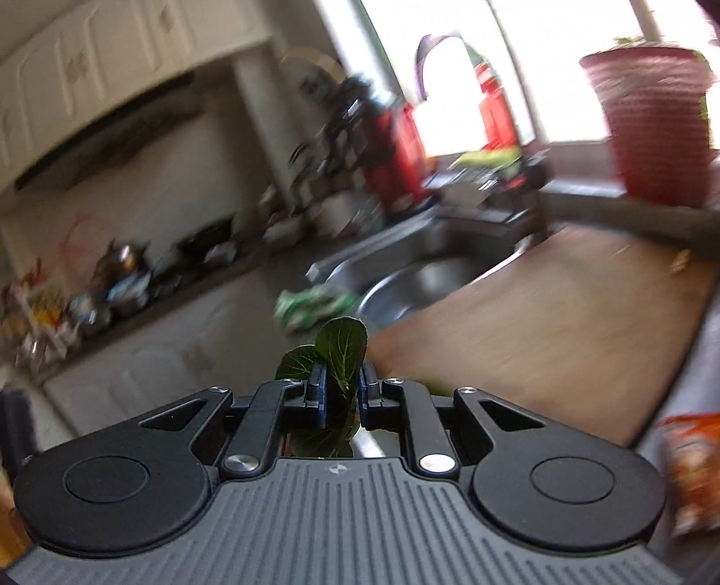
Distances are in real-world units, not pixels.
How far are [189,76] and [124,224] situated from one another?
32.20 inches

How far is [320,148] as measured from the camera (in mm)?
1147

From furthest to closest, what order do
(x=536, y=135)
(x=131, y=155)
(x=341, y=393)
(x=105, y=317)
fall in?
(x=131, y=155), (x=105, y=317), (x=536, y=135), (x=341, y=393)

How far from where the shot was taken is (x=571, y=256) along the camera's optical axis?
350 millimetres

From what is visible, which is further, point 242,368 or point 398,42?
point 242,368

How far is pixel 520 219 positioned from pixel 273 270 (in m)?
0.612

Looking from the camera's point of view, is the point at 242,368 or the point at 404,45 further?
the point at 242,368

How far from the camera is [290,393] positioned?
0.299ft

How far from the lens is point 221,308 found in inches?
45.81

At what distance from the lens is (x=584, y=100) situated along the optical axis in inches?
17.99

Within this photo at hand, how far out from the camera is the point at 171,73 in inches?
38.20

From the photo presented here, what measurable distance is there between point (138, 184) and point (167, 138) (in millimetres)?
265

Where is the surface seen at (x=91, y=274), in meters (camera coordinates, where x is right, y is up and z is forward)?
(-1.303, 0.044, 1.382)

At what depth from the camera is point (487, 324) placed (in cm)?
30.4

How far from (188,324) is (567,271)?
1.175 m

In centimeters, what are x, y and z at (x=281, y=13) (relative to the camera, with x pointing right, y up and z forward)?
(-24.9, 110.4, 102.0)

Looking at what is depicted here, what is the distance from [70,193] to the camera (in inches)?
49.24
